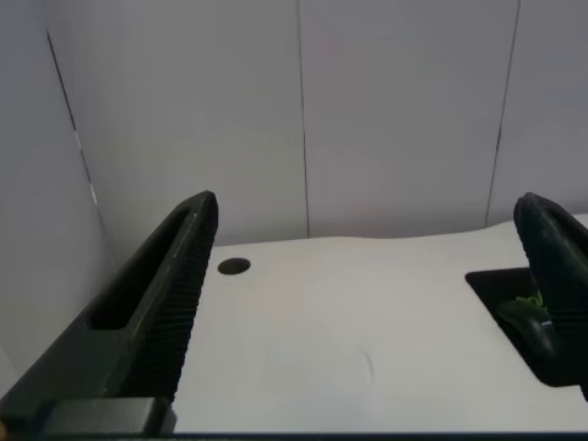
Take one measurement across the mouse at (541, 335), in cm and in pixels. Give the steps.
Physical size ≈ 10.6 cm
Endpoints: (512, 300), (560, 358)
Size in pixels = √((560 - 512)² + (358 - 300)²) = 75 px
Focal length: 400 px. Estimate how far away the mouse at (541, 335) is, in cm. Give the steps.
Depth = focal length × physical size / size in pixels = 400 × 10.6 / 75 = 56.5 cm
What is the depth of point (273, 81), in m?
0.72
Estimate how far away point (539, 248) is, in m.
0.11
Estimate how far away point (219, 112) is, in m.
0.72
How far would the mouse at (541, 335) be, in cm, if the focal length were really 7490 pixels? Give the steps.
Depth = focal length × physical size / size in pixels = 7490 × 10.6 / 75 = 1058.6 cm
